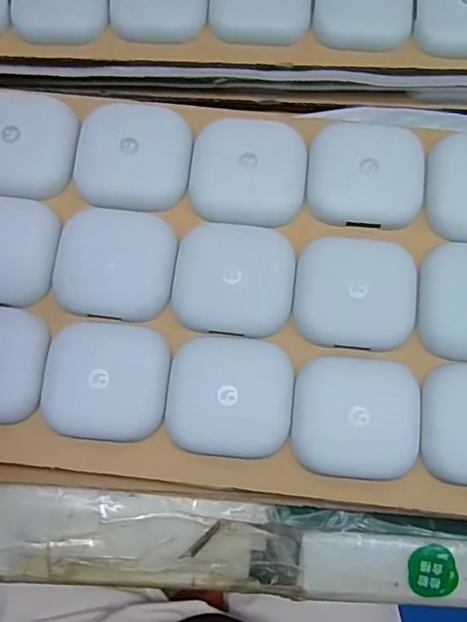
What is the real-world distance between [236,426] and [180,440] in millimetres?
31

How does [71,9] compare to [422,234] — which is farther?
[71,9]

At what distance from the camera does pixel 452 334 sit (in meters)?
0.275

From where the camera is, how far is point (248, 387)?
0.276 metres

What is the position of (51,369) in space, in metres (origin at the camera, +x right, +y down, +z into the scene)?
(-0.100, 0.032, 0.284)

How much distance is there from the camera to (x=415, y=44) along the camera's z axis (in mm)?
337

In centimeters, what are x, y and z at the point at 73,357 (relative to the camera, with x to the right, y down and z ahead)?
(-8.8, 2.6, 28.5)

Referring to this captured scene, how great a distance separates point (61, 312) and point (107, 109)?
0.122 m

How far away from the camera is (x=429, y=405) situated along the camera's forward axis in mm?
266

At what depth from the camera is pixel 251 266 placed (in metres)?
0.290

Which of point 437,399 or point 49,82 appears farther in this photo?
point 49,82

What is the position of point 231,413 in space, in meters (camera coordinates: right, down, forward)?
(-0.001, 0.056, 0.274)

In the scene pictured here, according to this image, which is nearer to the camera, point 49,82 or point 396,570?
point 396,570

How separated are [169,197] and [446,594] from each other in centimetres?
29.8

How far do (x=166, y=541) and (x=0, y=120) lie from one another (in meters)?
0.277

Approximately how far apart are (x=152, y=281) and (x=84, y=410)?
8.0 cm

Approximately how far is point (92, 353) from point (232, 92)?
0.212 meters

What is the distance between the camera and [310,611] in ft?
1.537

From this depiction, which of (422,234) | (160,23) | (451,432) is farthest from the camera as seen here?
(160,23)

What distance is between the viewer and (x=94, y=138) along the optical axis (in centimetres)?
31.0

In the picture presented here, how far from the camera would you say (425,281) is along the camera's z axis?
0.283m

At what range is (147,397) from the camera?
0.278 meters

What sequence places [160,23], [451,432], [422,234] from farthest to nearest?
[160,23] → [422,234] → [451,432]
